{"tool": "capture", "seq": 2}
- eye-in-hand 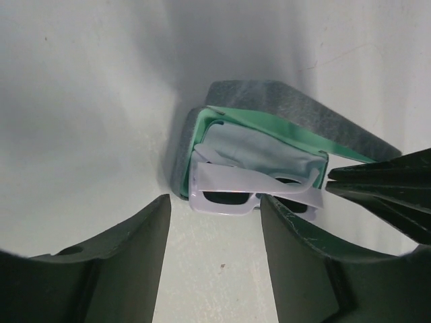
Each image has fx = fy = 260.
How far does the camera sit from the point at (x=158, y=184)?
185 millimetres
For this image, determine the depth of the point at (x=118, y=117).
163 millimetres
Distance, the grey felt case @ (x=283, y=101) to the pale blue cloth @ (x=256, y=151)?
103 millimetres
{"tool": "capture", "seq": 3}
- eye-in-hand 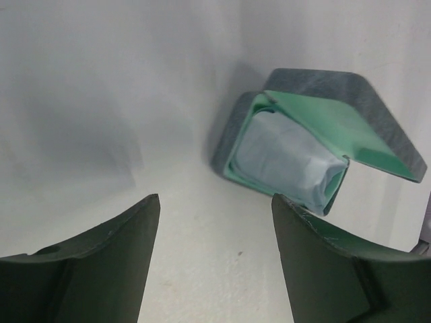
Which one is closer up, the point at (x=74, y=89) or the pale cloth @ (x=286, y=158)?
The point at (x=74, y=89)
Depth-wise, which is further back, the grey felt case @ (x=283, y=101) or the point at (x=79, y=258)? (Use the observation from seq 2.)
The grey felt case @ (x=283, y=101)
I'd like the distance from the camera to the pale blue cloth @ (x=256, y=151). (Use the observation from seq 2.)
225 millimetres
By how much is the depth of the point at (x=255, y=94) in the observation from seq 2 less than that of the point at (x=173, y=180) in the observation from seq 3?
45 millimetres
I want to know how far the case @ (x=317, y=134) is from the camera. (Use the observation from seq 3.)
225 millimetres
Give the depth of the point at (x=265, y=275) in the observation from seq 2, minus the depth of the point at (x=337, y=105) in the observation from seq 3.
131 millimetres
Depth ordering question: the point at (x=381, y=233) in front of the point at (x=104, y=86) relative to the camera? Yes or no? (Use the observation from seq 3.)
No
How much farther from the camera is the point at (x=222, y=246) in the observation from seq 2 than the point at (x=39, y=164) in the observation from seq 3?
100 millimetres
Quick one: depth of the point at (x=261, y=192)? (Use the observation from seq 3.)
230 millimetres
